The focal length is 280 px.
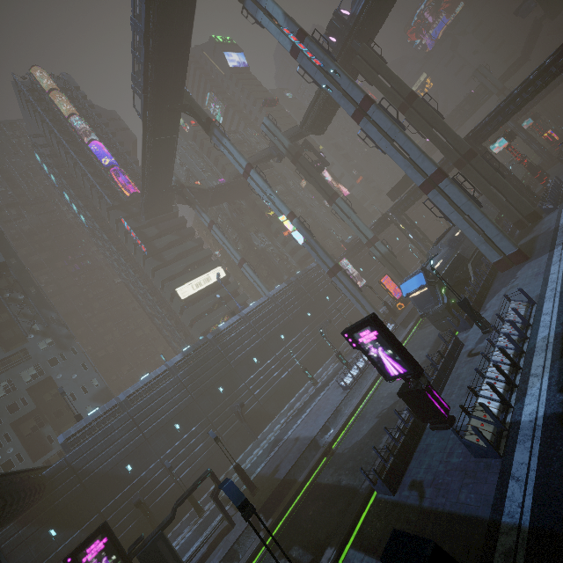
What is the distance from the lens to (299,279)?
49531 mm

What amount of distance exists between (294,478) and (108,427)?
2070cm

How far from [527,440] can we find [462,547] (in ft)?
13.6

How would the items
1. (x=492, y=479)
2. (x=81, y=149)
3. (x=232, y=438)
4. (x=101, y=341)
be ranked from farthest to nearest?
1. (x=101, y=341)
2. (x=81, y=149)
3. (x=232, y=438)
4. (x=492, y=479)

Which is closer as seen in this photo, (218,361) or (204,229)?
(218,361)

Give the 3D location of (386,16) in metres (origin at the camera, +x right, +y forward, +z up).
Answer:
(12.79, 34.25, 32.27)

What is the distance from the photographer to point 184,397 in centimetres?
3306

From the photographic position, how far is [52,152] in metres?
61.1

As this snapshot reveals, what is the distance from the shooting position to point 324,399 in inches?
1125

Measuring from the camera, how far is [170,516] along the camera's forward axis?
59.3 feet

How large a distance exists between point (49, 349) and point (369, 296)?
5337 centimetres

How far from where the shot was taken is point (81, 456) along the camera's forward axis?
27.2 meters

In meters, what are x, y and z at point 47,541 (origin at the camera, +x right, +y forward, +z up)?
(-19.85, 23.92, -22.09)

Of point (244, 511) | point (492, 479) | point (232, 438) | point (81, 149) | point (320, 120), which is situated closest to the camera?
point (244, 511)

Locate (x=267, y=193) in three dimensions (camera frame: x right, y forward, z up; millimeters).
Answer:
(-1835, 37875, 11777)

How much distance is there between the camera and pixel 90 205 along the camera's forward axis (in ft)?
195

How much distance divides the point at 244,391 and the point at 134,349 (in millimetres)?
43654

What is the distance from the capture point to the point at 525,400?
36.2 ft

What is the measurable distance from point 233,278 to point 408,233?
4719 cm

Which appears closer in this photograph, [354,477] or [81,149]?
[354,477]

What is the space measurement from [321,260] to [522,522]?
30.5 metres

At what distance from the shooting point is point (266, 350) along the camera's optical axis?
4034 cm

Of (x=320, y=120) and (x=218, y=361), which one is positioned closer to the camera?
(x=218, y=361)
